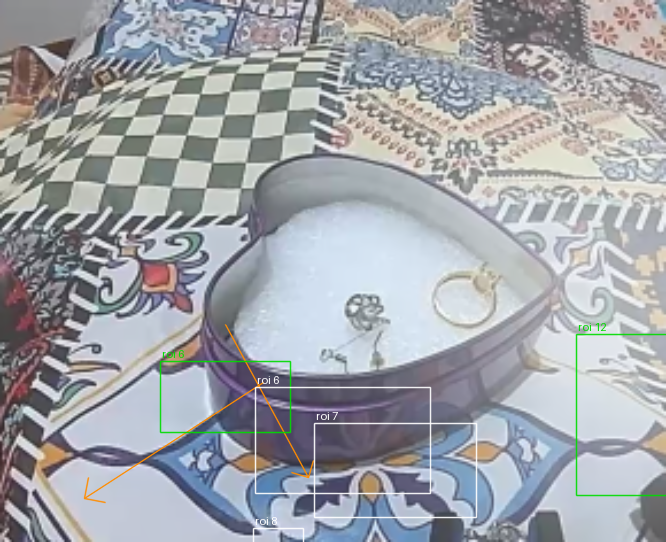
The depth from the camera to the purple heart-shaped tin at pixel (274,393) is 5.2 in.
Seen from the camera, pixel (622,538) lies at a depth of 4.9 in.
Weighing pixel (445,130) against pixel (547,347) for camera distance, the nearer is pixel (547,347).
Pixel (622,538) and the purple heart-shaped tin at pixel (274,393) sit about 3.9 in from each other.
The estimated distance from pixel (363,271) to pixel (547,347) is 2.7 in.
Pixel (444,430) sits 6.1 in from the camera.
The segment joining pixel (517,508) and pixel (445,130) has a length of 6.5 in.
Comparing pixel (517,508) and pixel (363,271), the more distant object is pixel (363,271).
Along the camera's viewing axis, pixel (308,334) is 6.1 in out.
